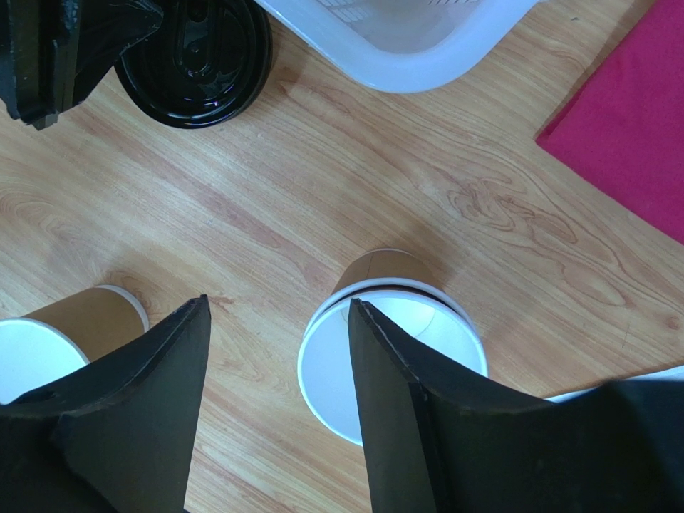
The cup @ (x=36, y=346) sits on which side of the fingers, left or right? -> From what I can see, left.
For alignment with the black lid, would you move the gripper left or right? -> left
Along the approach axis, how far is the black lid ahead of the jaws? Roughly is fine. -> Approximately 7 in.
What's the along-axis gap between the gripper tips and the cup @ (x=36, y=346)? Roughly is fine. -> 2 in forward.
